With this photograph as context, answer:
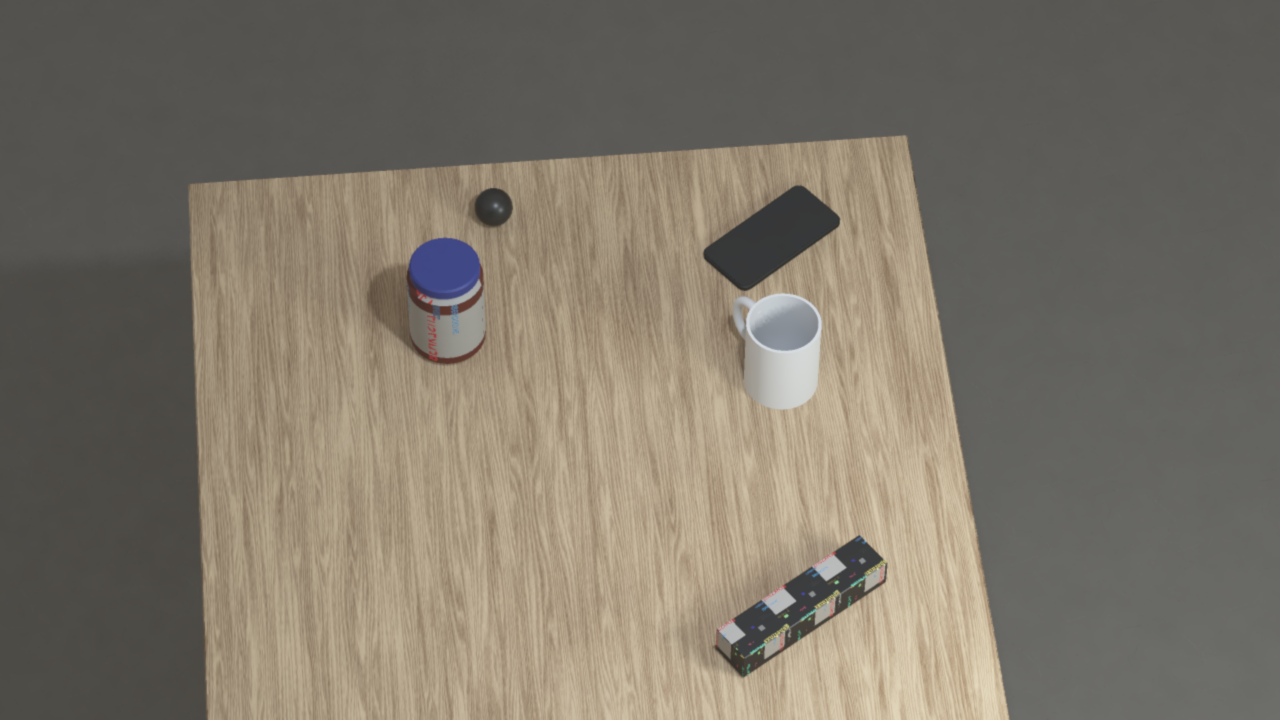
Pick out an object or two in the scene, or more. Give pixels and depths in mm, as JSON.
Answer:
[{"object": "mug", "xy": [780, 349], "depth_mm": 4394}, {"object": "ball", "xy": [493, 207], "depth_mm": 4470}]

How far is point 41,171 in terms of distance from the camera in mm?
5434

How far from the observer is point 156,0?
5621mm

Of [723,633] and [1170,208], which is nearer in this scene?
[723,633]

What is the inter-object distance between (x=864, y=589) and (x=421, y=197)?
716 mm

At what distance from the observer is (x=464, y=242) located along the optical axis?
170.33 inches

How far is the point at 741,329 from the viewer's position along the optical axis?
4376 mm

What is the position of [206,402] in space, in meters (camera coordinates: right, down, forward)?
(-0.465, 0.046, 4.353)

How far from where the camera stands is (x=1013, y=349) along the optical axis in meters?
5.262

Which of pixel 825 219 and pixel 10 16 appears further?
pixel 10 16

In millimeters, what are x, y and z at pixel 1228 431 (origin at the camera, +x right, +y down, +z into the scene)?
(752, 91, 5184)

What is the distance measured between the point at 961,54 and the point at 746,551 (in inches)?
59.20

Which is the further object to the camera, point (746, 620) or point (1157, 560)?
point (1157, 560)

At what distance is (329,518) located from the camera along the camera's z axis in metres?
4.263

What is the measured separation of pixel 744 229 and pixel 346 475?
54.0 cm

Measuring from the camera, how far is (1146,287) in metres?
5.325

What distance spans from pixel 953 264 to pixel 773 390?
41.99 inches

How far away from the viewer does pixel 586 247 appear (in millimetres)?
4485
